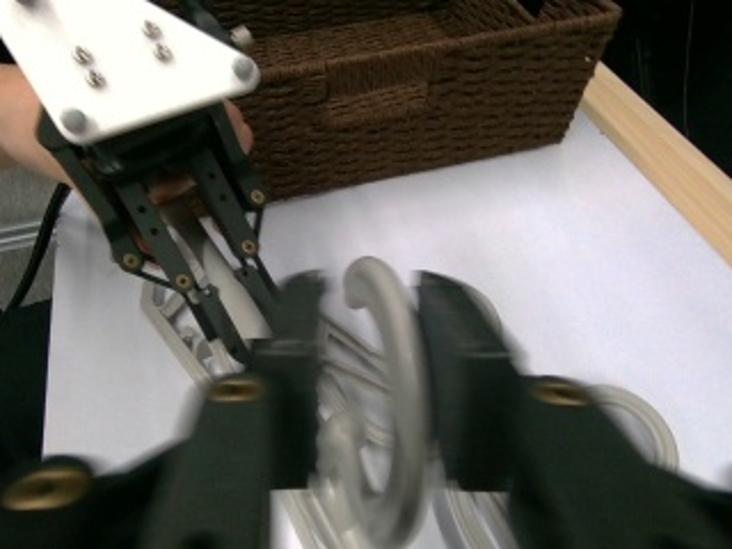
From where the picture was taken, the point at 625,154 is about 50.1cm away.
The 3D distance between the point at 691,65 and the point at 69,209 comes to 150.4cm.
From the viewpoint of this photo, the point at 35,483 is 5.8cm away.
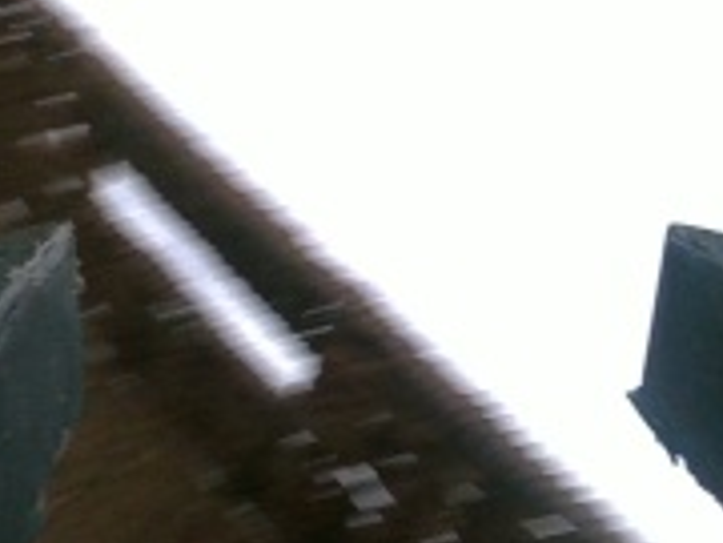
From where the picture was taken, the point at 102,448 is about 25.8cm away.
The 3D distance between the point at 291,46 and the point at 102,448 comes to 22.1cm.
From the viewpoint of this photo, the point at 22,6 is 20.6cm away.
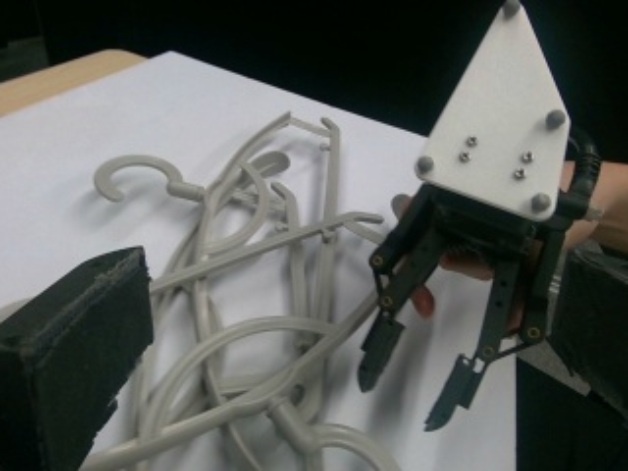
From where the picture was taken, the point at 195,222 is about 35.0cm away.
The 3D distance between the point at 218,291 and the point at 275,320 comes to 6.7cm.
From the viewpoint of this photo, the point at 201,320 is 26.8cm away.
